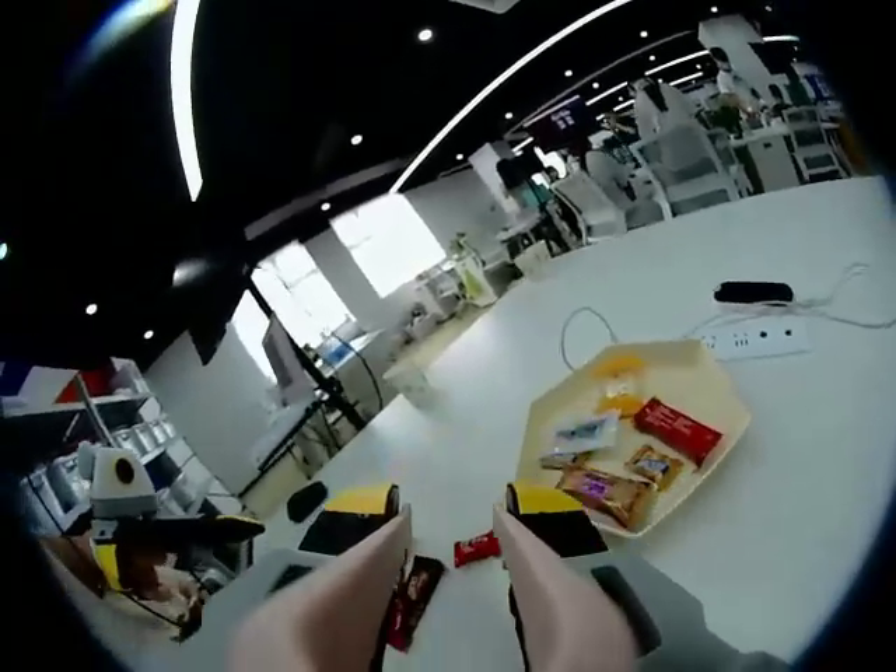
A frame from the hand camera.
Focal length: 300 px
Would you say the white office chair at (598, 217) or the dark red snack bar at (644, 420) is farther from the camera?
The white office chair, I'd say.
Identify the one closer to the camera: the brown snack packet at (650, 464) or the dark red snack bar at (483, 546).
The closer one is the brown snack packet.
